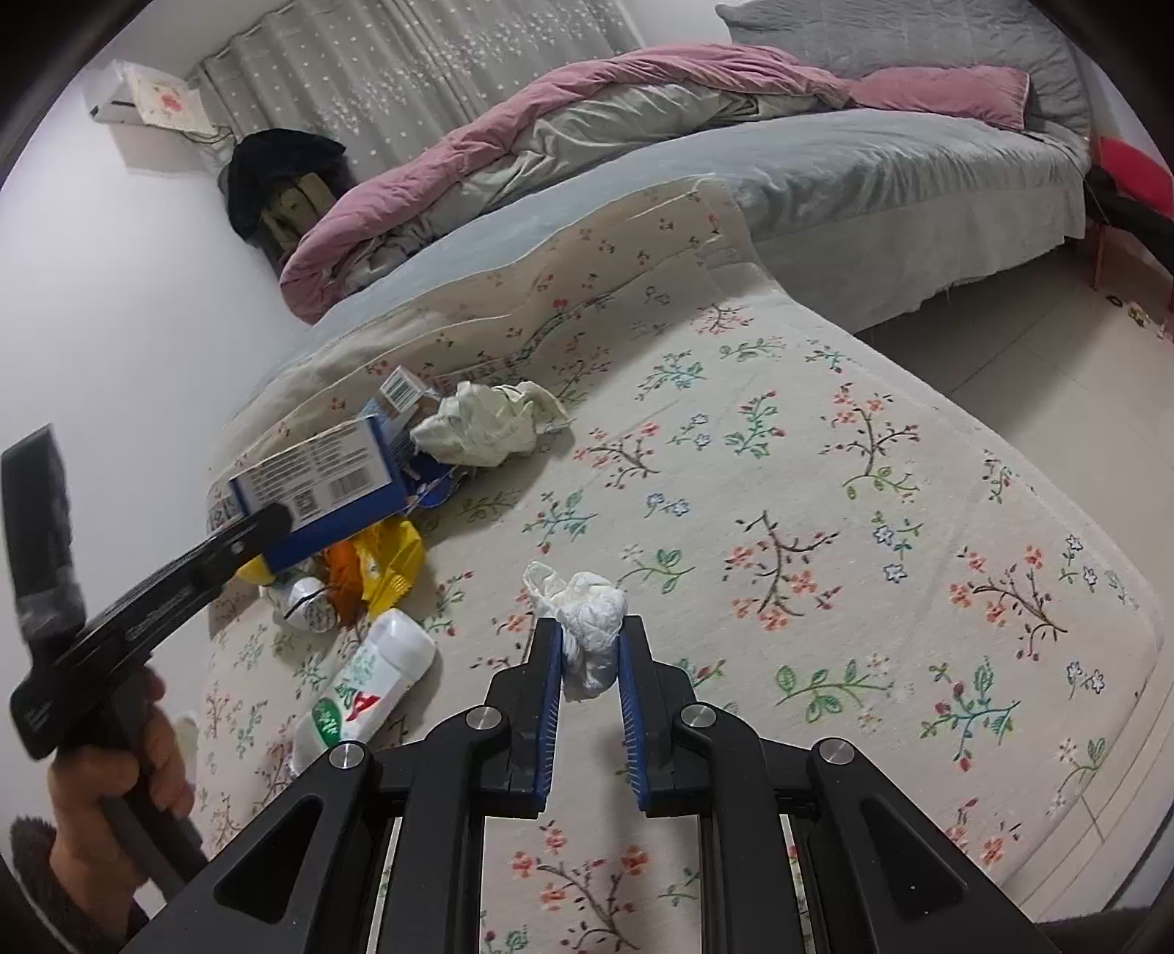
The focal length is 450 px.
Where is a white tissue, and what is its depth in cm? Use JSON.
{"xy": [478, 425], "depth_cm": 25.1}
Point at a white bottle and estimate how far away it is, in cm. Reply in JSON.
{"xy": [397, 650], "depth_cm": 19.5}
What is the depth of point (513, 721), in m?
0.076
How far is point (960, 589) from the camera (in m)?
0.134
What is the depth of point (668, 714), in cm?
7.8
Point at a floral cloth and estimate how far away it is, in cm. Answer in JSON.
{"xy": [845, 561], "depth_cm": 16.6}
